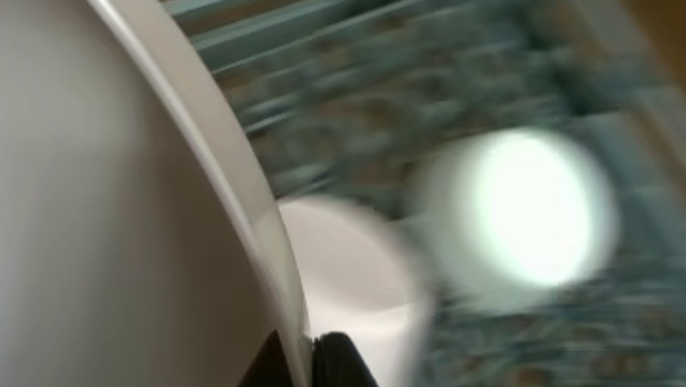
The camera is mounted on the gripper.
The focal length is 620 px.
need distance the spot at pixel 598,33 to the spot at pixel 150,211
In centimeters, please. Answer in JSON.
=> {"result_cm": 46.3}
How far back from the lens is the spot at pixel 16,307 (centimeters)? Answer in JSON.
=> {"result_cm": 11.9}
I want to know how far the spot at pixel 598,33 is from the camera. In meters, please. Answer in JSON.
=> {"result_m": 0.484}
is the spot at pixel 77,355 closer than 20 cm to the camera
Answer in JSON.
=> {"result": true}
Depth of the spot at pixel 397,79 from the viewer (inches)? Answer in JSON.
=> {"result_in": 16.4}
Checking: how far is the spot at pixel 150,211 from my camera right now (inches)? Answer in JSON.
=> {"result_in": 4.0}
